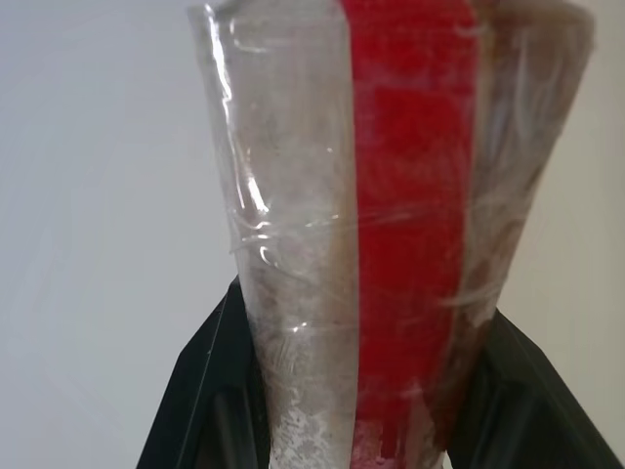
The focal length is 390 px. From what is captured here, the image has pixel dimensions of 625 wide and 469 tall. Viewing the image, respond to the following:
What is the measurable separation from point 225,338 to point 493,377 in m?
0.04

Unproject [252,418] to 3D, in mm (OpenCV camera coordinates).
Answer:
(-10, 31, 65)

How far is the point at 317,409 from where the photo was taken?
6.6 cm

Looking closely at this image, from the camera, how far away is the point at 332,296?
0.202ft

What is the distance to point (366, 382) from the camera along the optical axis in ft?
0.21

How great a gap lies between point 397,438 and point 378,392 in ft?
0.03

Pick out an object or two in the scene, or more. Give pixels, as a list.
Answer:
- red label strip [410,215]

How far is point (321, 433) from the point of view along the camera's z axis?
0.220 feet

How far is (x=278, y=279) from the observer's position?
6.3 cm

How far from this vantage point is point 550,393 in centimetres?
6.1

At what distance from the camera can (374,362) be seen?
0.06 meters

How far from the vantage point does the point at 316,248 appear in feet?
0.20

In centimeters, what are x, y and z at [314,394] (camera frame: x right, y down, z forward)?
(0.0, 2.7, 6.5)
